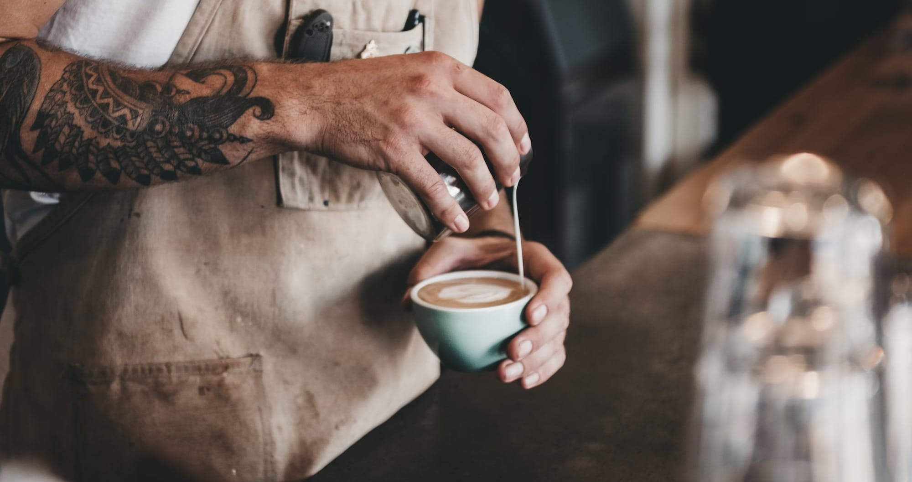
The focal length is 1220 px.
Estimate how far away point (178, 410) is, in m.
1.02
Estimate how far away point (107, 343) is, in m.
1.01
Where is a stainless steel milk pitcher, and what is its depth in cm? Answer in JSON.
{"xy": [418, 206], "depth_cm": 89.9}
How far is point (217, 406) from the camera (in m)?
1.03
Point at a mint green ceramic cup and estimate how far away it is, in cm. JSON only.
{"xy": [470, 325], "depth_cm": 91.8}
